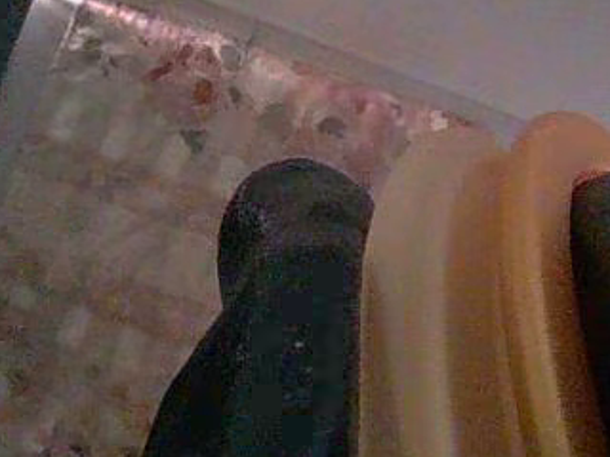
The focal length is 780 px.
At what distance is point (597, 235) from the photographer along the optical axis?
2.80 inches

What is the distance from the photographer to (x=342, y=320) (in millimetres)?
64

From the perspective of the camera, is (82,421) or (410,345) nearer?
(410,345)

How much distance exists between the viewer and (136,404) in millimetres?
691

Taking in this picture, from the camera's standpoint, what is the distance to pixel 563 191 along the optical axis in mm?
83

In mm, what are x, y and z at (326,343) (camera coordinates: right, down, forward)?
(2, 9, 62)

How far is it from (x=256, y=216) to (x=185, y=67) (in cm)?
60.4

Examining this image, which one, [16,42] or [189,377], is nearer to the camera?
[189,377]

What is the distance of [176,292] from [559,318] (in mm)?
627

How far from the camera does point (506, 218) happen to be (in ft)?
0.251

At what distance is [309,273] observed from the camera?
0.068 m

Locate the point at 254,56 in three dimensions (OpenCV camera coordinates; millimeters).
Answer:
(-41, -146, 654)

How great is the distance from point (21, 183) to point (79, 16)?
151mm

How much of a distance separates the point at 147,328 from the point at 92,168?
14.4 cm

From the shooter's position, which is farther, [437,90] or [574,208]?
[437,90]

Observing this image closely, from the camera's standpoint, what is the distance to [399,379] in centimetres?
6.9

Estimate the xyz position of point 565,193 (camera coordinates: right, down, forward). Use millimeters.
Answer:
(29, -4, 83)

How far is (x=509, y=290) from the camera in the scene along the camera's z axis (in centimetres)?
6.9

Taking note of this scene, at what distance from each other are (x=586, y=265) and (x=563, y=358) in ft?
0.036

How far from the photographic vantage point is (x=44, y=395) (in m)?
0.703

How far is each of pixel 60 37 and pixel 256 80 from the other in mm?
173
